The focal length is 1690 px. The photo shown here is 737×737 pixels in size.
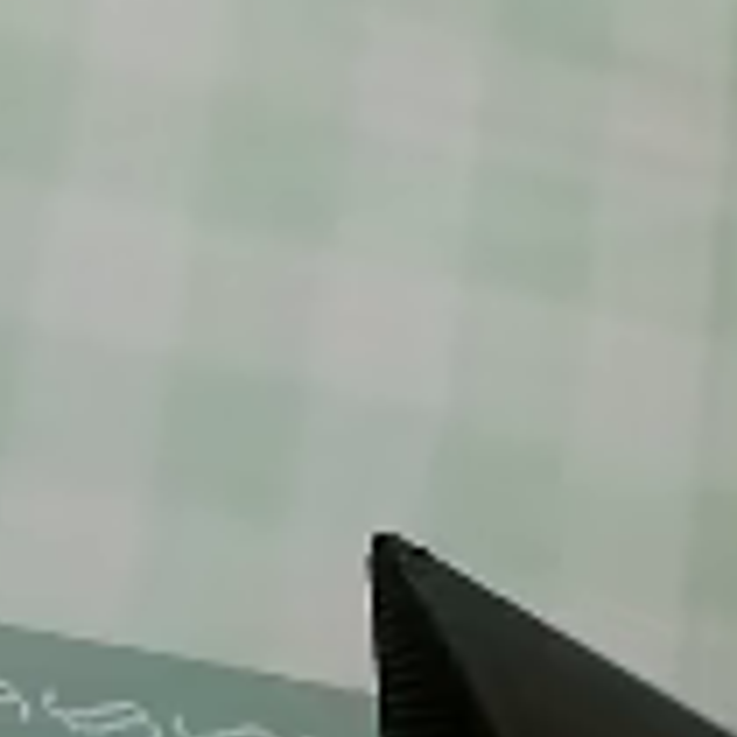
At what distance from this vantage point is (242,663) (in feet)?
1.439

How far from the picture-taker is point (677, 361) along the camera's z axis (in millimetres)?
496

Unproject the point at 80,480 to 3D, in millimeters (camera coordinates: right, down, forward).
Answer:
(-75, 29, 435)

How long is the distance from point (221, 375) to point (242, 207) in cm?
4.8

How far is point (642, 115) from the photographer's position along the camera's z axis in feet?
1.670

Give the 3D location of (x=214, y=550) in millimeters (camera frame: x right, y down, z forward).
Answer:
(-40, 48, 442)

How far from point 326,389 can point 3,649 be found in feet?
0.366

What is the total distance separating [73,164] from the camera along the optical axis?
0.451m

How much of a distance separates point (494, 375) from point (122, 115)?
0.126 meters

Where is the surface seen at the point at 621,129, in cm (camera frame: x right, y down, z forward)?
(7.4, -7.0, 50.6)

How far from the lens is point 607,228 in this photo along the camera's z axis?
0.498 metres

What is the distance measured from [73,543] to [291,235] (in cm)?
10.5

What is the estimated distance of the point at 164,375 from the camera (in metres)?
0.448

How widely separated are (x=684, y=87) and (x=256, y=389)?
16.4 centimetres

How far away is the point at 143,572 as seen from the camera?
43.5 cm

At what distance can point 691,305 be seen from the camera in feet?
1.646

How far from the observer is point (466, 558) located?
0.464 meters

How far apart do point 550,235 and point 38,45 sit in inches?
6.11
